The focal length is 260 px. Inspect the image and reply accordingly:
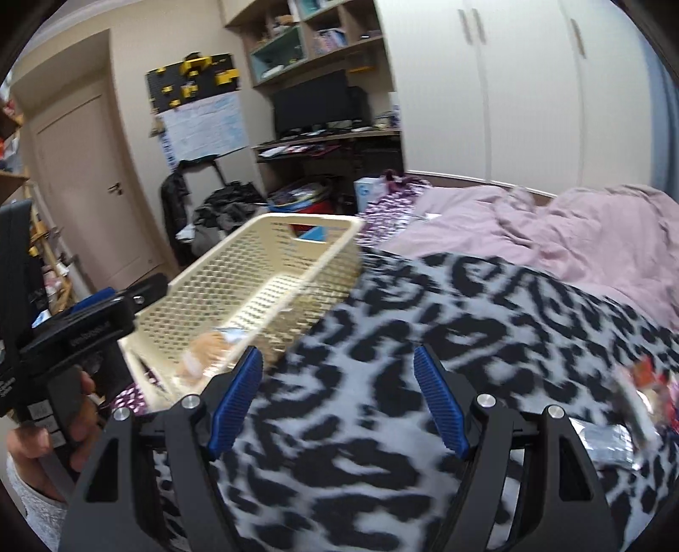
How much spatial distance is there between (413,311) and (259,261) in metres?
0.269

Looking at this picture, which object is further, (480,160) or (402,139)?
(402,139)

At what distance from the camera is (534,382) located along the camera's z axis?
0.490ft

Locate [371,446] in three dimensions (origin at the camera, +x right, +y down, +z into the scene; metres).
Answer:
(0.022, 0.111, 0.148)

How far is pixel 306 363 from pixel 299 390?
0.026 metres

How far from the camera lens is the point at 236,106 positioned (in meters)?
1.776

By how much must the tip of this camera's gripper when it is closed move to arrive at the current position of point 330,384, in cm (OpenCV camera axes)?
(-0.7, 4.6, 6.5)

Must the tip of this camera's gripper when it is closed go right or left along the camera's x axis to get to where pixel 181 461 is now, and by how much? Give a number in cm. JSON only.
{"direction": "left", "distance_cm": 4.0}

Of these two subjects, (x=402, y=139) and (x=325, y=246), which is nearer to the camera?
(x=325, y=246)

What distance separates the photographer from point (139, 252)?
2188 millimetres

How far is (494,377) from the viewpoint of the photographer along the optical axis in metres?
0.166

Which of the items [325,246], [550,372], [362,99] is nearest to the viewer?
[550,372]

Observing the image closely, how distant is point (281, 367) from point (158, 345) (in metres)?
0.204

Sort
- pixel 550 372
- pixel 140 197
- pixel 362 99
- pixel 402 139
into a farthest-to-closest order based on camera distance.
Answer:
pixel 140 197
pixel 362 99
pixel 402 139
pixel 550 372

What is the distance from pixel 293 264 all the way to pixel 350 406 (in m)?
0.281

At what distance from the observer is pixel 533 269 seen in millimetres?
238

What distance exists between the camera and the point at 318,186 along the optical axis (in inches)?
70.55

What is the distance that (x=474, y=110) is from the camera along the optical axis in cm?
85.4

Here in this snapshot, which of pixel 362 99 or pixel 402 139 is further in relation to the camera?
pixel 362 99

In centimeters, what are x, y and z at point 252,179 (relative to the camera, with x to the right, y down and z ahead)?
(-78.5, -91.4, 215.8)

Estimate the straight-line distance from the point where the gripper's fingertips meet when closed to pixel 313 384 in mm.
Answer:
85

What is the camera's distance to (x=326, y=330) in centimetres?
24.3

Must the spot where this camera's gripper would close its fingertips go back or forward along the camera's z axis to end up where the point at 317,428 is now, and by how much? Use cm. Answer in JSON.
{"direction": "forward", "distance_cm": 3.6}

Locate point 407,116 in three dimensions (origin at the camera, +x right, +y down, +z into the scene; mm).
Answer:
(343, -817, 1084)

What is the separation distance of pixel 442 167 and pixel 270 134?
5.682 ft

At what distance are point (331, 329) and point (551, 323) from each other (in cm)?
22.0

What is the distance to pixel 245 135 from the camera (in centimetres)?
196.4
